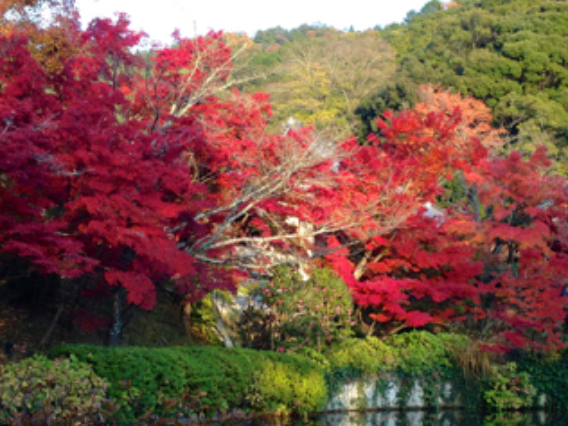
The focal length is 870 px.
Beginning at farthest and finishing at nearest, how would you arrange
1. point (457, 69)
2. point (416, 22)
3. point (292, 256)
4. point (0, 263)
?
point (416, 22) → point (457, 69) → point (292, 256) → point (0, 263)

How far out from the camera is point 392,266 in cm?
1686

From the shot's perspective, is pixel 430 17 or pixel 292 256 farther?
pixel 430 17

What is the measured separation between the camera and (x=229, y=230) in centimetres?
1534

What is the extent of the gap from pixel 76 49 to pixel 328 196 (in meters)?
4.97

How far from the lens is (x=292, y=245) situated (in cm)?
1636

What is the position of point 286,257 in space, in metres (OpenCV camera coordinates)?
(0.05, 0.77, 14.90)

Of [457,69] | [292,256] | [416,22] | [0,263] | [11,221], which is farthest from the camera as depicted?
[416,22]

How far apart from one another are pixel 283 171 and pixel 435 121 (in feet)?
16.4

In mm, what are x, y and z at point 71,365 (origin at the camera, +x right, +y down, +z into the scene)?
(-2525, 1811, 10240)

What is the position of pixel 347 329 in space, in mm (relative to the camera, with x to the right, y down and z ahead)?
(1192, 2184, 16212)

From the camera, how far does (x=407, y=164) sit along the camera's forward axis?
16813 mm

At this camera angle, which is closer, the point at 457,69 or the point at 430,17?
the point at 457,69

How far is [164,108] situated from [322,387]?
536 centimetres

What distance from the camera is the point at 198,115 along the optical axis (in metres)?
14.4

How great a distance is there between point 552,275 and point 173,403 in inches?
606

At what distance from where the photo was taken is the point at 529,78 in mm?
32952

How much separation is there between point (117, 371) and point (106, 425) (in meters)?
7.04

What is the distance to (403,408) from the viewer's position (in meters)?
17.0

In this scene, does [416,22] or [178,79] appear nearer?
[178,79]

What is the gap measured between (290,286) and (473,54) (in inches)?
810

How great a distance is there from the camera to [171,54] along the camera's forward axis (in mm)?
13922

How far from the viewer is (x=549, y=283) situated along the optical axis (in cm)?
1742
